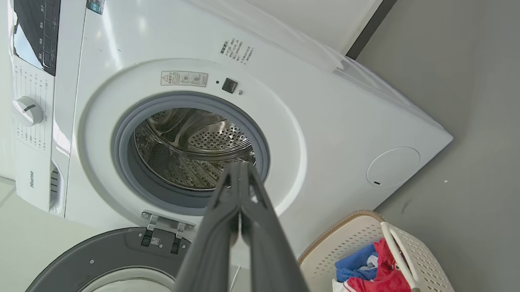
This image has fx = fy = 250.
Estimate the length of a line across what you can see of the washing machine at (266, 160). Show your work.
True size ≈ 90.8 cm
Edge pixels: (16, 157), (427, 162)
Apparent size = √((427 - 16)² + (162 - 157)²) = 411 px
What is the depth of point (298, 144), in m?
0.521
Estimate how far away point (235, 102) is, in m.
0.473
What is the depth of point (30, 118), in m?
0.477
